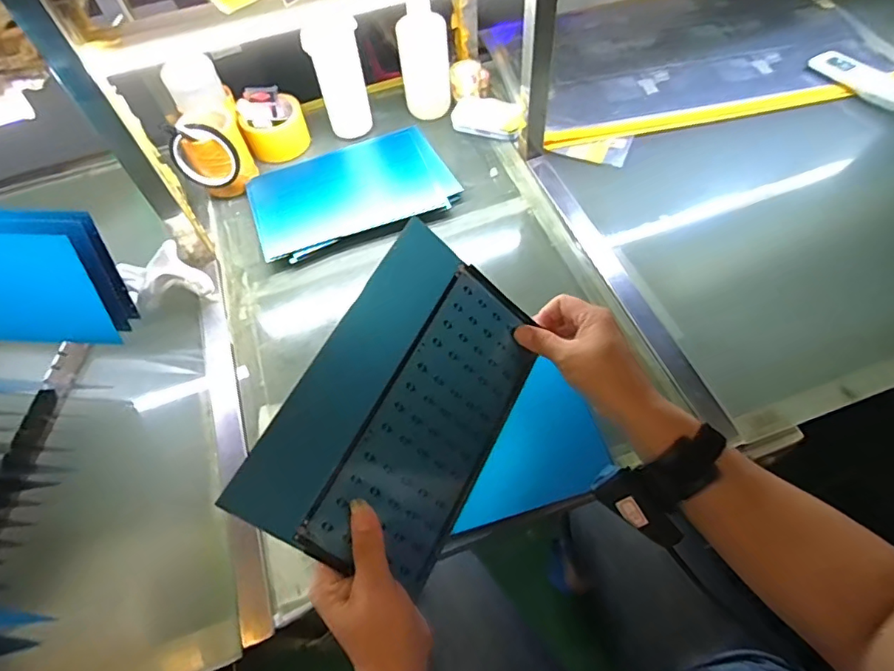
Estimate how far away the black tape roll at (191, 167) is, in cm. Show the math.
Opposite edges: (171, 155), (239, 156)
Actual size: about 9.5 cm
Size in the image = sqrt((239 - 171)^2 + (156 - 155)^2) = 68 px
Focal length: about 520 px
Depth = focal length * actual size / size in the image = 520 * 9.5 / 68 = 72.6 cm
